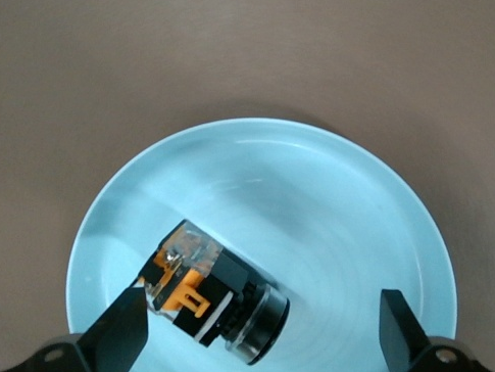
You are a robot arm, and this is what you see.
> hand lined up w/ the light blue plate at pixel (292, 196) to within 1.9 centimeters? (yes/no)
No.
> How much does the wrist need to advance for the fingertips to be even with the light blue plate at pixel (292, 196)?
Approx. 0.036 meters.
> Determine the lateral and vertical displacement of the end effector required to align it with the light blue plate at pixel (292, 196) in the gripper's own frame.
Right: 0.012 meters, up: 0.042 meters.
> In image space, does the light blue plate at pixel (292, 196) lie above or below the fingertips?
Above.
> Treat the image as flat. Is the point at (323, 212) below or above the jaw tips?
Above.
